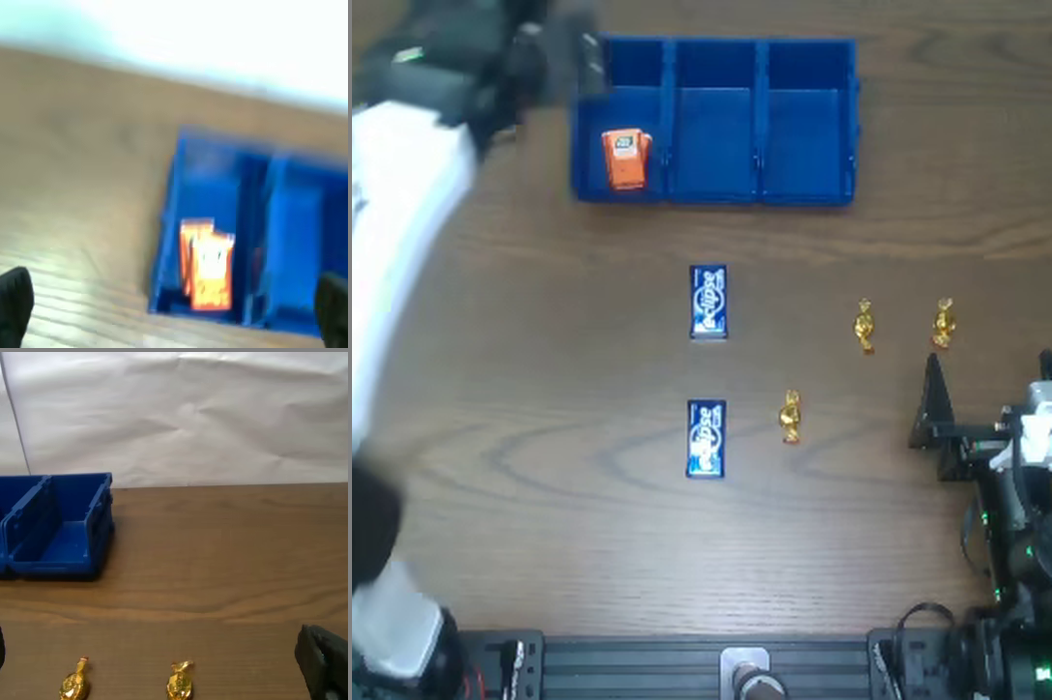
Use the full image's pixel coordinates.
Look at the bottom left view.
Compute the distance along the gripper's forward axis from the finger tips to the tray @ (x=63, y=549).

298 millimeters

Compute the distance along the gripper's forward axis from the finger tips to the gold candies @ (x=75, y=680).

94 millimeters

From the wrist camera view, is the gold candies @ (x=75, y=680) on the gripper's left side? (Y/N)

Y

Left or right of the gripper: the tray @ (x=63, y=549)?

left

